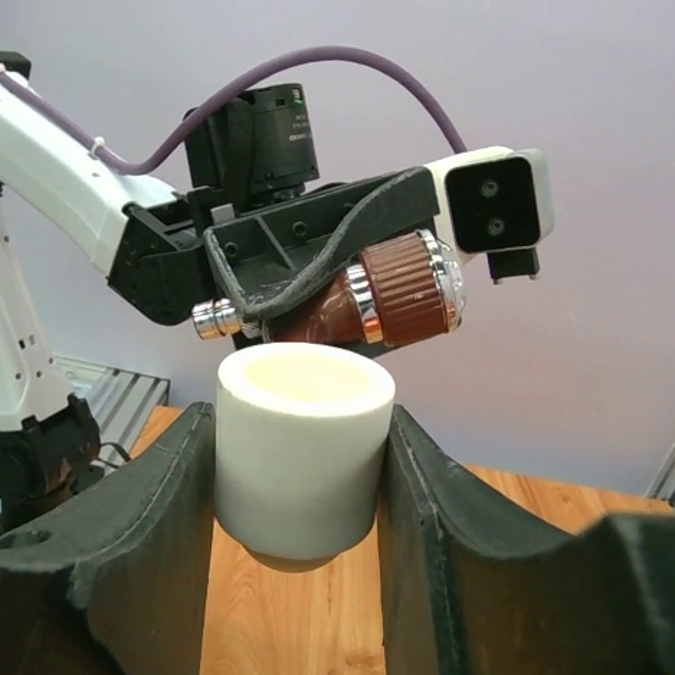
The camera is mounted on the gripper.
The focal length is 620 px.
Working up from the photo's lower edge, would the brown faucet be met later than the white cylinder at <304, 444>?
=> yes
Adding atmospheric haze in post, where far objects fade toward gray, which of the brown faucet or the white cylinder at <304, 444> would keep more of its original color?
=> the white cylinder
